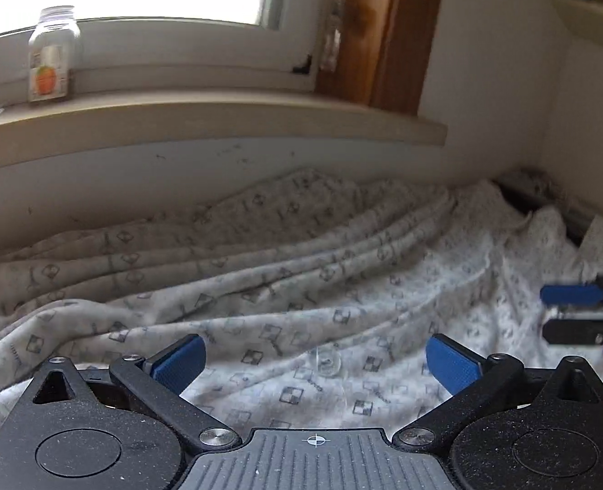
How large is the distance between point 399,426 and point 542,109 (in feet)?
2.619

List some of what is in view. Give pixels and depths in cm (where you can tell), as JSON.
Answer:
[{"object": "small bottle", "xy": [52, 57]}, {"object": "window sill", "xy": [218, 121]}, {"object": "white garment", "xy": [309, 289], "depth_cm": 21.7}]

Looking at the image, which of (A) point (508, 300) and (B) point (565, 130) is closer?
(A) point (508, 300)

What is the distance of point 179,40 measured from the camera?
29.2 centimetres

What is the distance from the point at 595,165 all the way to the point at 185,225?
0.895 metres

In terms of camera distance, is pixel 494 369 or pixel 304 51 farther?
pixel 304 51

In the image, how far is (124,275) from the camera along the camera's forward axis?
19.0cm

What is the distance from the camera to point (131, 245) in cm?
21.6

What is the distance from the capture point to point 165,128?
0.210m

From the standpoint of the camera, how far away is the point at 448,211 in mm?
381

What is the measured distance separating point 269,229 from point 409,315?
139 mm

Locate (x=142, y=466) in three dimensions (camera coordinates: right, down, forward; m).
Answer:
(-0.029, 0.039, 0.047)

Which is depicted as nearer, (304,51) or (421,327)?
(421,327)

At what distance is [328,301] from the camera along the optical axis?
0.711ft

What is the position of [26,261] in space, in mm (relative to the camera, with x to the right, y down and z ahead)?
(-177, 9, 167)

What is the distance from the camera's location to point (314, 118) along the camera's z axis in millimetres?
274

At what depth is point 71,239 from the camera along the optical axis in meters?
0.198
